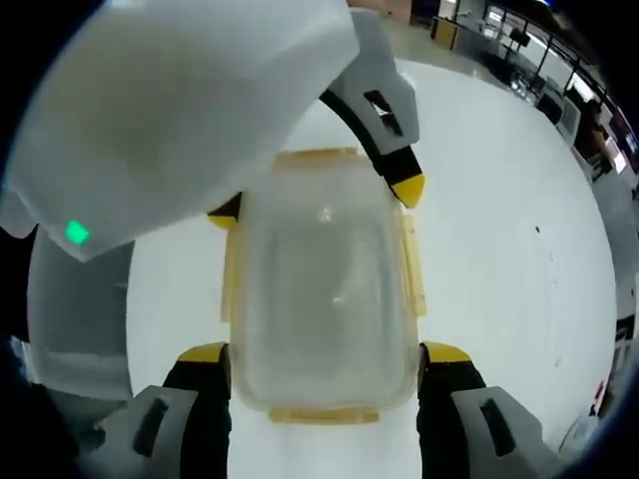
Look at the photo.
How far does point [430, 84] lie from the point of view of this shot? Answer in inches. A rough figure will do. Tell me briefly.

The distance from the camera to point [430, 84] is 12 in.

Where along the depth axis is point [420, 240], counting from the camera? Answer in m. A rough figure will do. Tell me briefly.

The estimated depth of point [420, 240] from the camera is 0.20 m.

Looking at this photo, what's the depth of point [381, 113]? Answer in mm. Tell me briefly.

Seen from the camera, point [381, 113] lies at a depth of 72 mm.

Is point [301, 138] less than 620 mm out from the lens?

Yes

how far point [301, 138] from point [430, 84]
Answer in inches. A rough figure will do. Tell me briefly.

The straight-line distance between point [301, 138] and point [430, 84] is 13 in.

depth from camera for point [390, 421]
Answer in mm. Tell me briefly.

The camera sees point [390, 421] at a depth of 141 mm.

